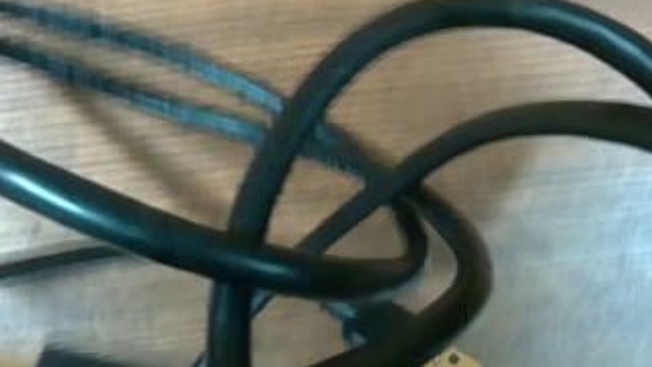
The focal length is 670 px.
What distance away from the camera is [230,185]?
17.6 cm

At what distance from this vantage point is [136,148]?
0.172 meters

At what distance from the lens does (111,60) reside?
0.565 ft

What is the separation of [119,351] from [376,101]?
9.4cm

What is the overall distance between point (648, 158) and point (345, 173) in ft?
0.302

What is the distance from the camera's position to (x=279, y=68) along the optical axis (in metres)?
0.180

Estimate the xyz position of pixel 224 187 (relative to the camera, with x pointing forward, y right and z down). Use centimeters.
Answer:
(17.5, -2.7, 0.1)

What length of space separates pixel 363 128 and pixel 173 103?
51 millimetres

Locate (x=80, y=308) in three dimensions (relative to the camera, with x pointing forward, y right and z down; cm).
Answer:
(16.7, -6.2, 3.2)

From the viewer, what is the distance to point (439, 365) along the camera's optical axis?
182 millimetres

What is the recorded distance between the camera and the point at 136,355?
0.169 metres

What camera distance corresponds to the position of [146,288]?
17.0cm

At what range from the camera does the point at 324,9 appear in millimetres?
183

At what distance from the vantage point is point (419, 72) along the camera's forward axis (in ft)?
0.610

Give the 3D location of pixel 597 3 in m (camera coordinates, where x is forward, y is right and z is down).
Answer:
(0.197, 0.080, -0.053)

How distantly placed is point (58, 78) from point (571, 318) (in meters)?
0.154

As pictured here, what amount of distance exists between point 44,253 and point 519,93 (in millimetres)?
136

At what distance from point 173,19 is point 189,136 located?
1.22 inches
